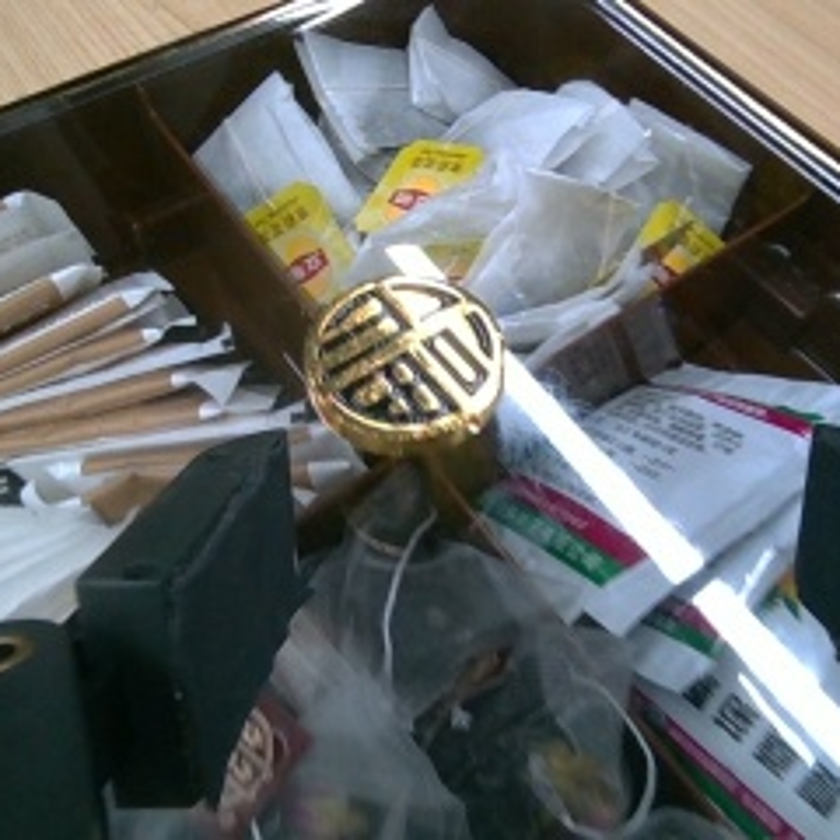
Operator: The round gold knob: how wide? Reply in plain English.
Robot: roughly 31 millimeters
